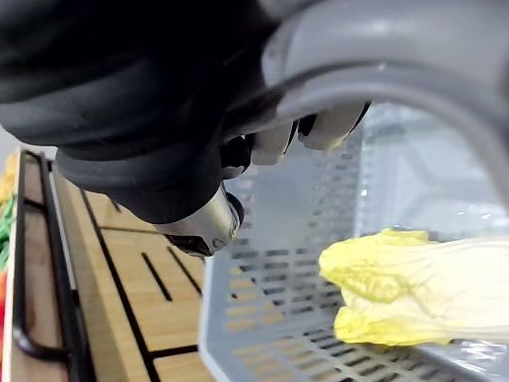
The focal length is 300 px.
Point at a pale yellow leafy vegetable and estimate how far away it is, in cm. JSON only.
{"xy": [383, 270], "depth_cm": 27.6}
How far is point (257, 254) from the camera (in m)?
0.30
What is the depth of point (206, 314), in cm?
27.6
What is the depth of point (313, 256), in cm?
33.9
